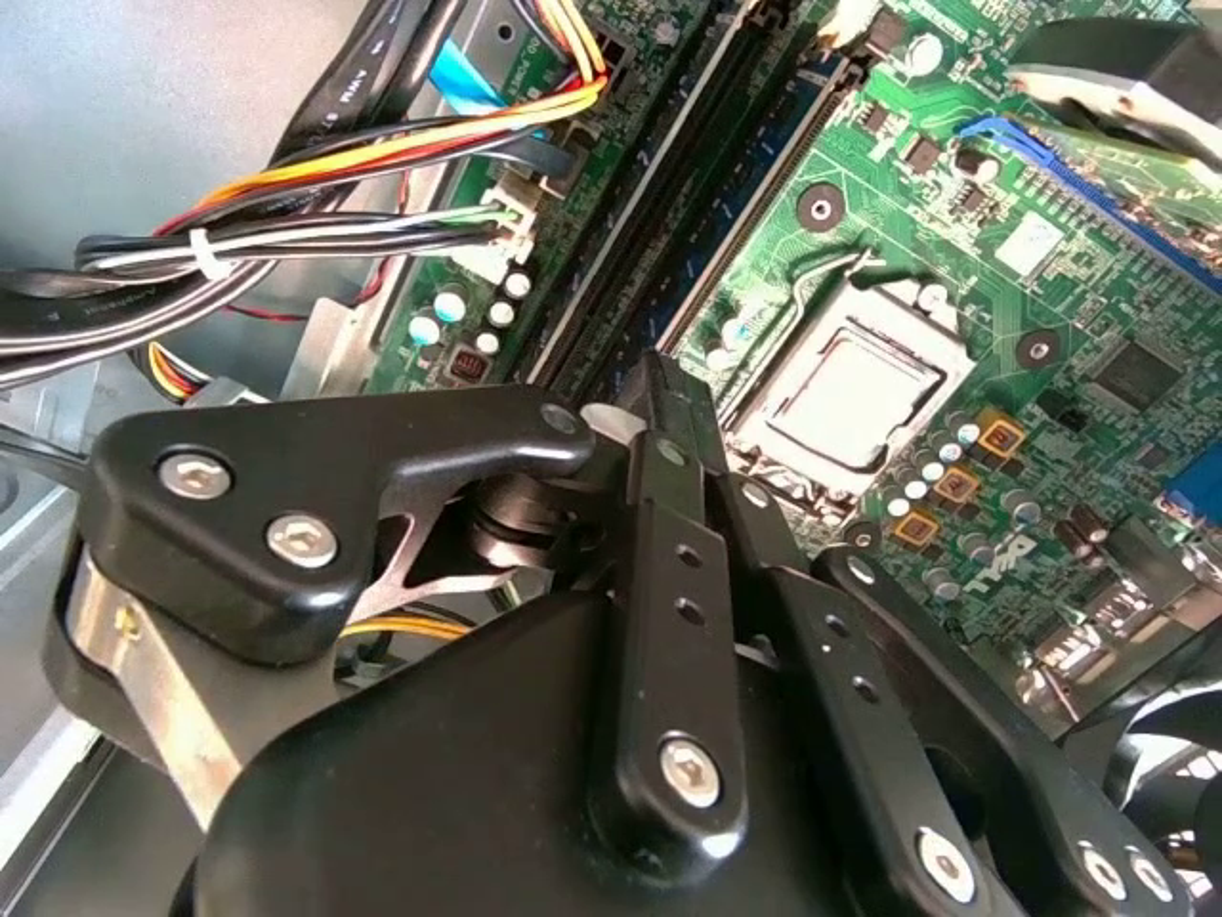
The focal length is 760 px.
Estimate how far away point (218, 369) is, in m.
0.223
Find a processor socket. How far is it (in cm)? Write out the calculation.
Position in the image: (875, 363)
Opposite edges: (790, 467), (919, 311)
Size in pixels = √((919 − 790)² + (467 − 311)²) = 202 px
Actual size ≈ 5.4 cm
Distance from the camera = focal length × actual size ÷ size in pixels = 760 × 5.4 ÷ 202 = 20.3 cm
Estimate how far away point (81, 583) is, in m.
0.074
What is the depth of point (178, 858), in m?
0.207
